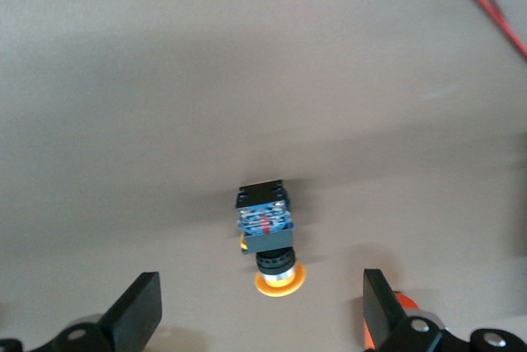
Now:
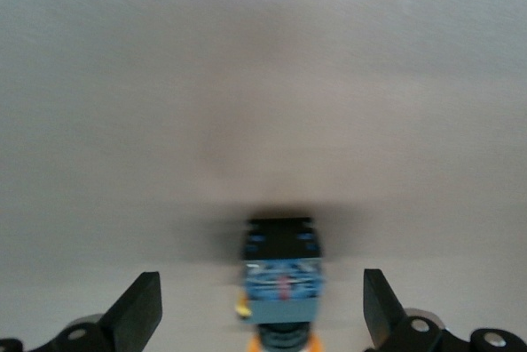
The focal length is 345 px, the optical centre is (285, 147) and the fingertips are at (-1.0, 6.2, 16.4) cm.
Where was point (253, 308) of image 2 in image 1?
[247, 241]
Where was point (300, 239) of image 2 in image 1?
[273, 192]
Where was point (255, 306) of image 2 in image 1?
[248, 240]
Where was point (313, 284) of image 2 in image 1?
[284, 218]
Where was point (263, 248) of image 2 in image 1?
[248, 200]
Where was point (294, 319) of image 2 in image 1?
[277, 246]
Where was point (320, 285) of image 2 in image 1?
[289, 219]
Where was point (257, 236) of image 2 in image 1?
[243, 195]
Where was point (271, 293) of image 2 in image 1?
[257, 229]
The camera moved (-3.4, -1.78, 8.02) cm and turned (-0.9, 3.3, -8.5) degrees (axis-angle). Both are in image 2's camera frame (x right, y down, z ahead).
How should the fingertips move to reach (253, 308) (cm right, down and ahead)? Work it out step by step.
Match in image 1: (247, 241)
Lens distortion: small
With the camera's turn undone = (247, 241) rotated by (0.9, -3.3, 8.5) degrees = (214, 228)
Disparity in y = 228 - 308 = -80 px
Pixels from centre = 228 - 147 = 81 px
Depth = (focal length * move down - pixels from centre * move ahead) / disparity = (345 * (-1.78) - 81 * 8.02) / (-80) = (-614.1 - 649.62) / (-80) = -1263.72 / (-80) = 15.8 cm
Right of the camera = (x - centre x) * depth / focal length = (253 - 285) * 15.8 / 345 = -1.5 cm
Down from the camera = (y - centre y) * depth / focal length = (308 - 147) * 15.8 / 345 = 7.4 cm
From the fingertips = (right, down, depth) - fingertips = (-1.5, 7.4, 15.8) - (-1.0, 6.2, 16.4) = (-0.5, 1.2, -0.6) cm
Would the fingertips close on that exact spot? maybe
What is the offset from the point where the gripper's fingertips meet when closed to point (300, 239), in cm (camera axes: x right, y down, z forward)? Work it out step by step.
Match in image 1: (273, 192)
Lens distortion: small
With the camera's turn undone = (273, 192) rotated by (0.9, -3.3, 8.5) degrees = (247, 183)
Disparity in y = 183 - 239 = -56 px
Pixels from centre = 183 - 147 = 36 px
Depth = (focal length * move down - pixels from centre * move ahead) / disparity = (345 * (-1.78) - 36 * 8.02) / (-56) = (-614.1 - 288.72) / (-56) = -902.82 / (-56) = 16.1 cm
Right of the camera = (x - centre x) * depth / focal length = (300 - 285) * 16.1 / 345 = 0.7 cm
Down from the camera = (y - centre y) * depth / focal length = (239 - 147) * 16.1 / 345 = 4.3 cm
From the fingertips = (right, down, depth) - fingertips = (0.7, 4.3, 16.1) - (-1.0, 6.2, 16.4) = (1.7, -1.9, -0.3) cm
Would the fingertips close on that exact spot? no
